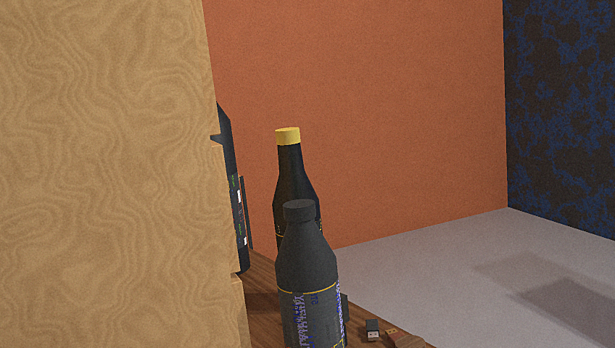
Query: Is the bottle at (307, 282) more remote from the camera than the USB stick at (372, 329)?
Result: no
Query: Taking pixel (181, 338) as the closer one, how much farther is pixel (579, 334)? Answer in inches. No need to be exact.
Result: Close to 66 inches.
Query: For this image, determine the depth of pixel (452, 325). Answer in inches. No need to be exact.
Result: Roughly 92 inches.
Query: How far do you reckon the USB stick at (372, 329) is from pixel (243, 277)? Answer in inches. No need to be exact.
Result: It's about 11 inches.
